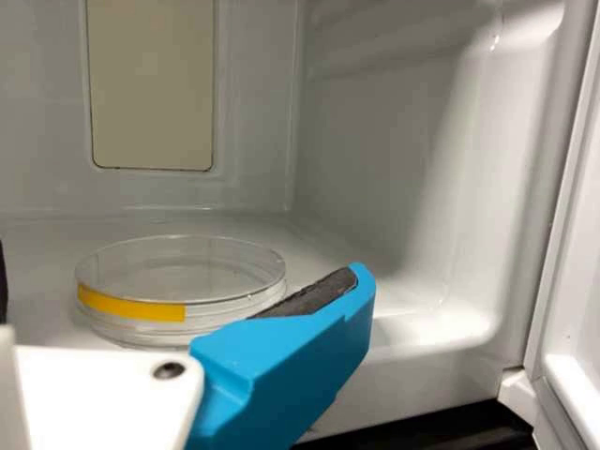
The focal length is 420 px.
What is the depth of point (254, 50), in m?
0.357
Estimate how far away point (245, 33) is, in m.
0.352
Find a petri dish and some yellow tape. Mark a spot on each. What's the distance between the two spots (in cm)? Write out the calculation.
Petri dish: at (144, 308), depth ≈ 15.1 cm
Yellow tape: at (105, 304), depth ≈ 15.5 cm
Offset across the image ≈ 1.6 cm
Depth offset = 15.5 - 15.1 = 0.4 cm
Distance = √(offset across the image² + depth offset²) = √(1.6² + 0.4²) = 1.6 cm
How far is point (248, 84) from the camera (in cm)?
36.5
